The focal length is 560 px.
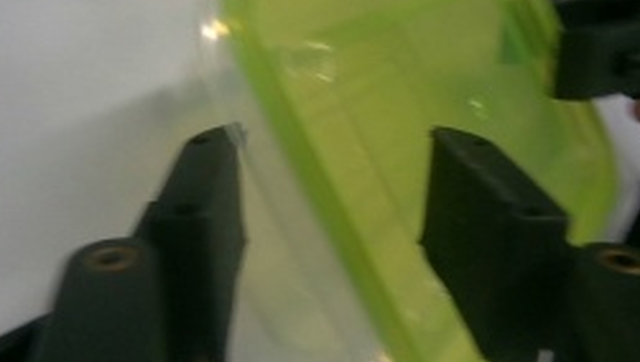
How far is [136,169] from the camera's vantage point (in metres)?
0.129

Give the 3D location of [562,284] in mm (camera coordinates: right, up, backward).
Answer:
(34, -15, -80)

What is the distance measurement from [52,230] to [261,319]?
0.186 feet

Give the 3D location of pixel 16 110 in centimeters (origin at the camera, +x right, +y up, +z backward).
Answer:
(-6.4, 1.5, -11.3)

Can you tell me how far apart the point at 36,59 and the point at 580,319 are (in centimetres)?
11.6

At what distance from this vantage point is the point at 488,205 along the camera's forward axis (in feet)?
0.284

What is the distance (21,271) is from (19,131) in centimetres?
2.9

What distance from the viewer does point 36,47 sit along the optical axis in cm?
12.0

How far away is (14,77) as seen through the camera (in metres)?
0.115

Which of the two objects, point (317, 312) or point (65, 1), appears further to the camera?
point (317, 312)

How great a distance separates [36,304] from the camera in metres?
0.106

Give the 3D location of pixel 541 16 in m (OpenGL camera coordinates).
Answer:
(0.078, 0.058, -0.199)

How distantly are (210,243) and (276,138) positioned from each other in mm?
27

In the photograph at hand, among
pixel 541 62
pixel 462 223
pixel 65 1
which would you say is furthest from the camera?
pixel 541 62

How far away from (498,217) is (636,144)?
36.3 cm

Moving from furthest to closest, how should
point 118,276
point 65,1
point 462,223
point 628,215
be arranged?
point 628,215 > point 65,1 > point 462,223 > point 118,276

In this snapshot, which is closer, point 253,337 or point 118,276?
point 118,276

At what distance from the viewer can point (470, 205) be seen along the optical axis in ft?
0.302

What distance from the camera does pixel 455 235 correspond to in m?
0.098

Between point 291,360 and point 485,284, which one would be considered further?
point 291,360

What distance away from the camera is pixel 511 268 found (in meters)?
0.080

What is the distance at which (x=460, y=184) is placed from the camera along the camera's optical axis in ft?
0.314
